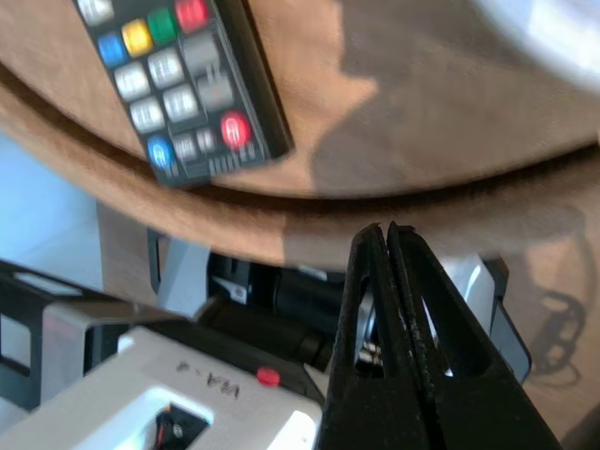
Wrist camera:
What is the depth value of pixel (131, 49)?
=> 15.3 centimeters
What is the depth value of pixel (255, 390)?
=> 33.6 centimeters
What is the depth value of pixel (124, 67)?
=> 15.7 centimeters
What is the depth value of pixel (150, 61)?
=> 15.2 centimeters
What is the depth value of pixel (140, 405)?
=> 32.7 centimeters
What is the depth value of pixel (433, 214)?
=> 15.9 centimeters
